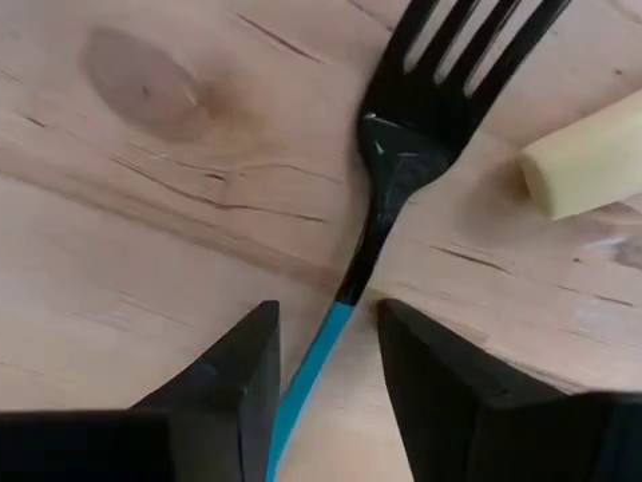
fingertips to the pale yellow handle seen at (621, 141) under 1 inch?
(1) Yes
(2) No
2
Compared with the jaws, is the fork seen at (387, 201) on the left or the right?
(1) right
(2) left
1
